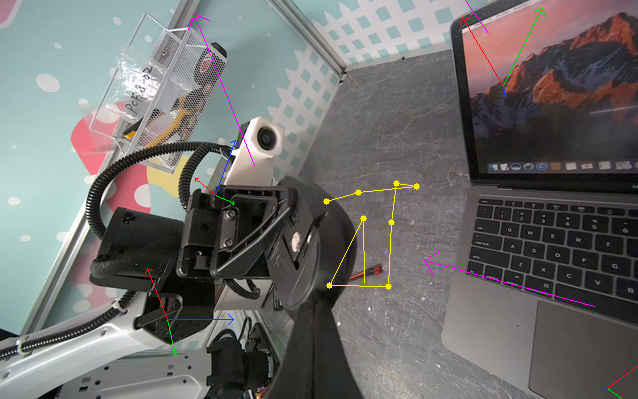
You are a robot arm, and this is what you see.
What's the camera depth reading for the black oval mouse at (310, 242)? about 112 millimeters
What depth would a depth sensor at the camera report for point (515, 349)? about 252 millimeters
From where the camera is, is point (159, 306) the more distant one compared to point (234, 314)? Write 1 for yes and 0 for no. 0
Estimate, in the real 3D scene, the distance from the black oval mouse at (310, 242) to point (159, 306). about 244 millimeters
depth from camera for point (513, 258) about 278 millimeters
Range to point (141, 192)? about 553 millimeters
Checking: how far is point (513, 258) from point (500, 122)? about 158 millimeters
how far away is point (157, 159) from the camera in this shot about 443 millimeters
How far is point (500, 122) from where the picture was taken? about 272 millimeters
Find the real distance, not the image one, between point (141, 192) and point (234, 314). about 409 millimeters
